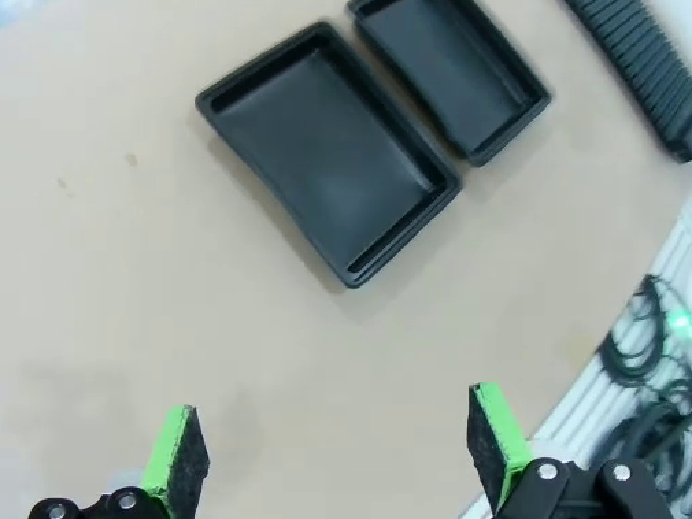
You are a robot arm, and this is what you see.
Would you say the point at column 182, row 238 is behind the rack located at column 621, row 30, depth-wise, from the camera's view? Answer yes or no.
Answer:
no
